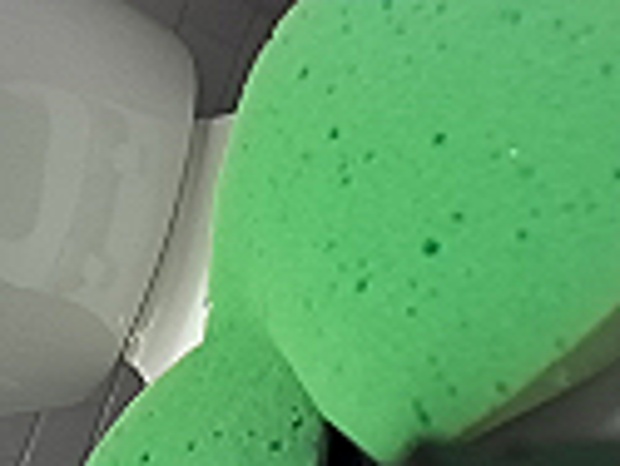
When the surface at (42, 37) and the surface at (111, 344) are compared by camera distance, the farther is the surface at (111, 344).
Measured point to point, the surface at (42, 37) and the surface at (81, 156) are 7 centimeters apart.
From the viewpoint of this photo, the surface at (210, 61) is 47 centimeters away.
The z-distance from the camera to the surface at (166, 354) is 32 centimeters.
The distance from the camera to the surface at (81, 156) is 26 centimeters.
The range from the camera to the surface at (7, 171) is 24 centimeters.
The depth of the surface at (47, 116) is 25 centimeters.
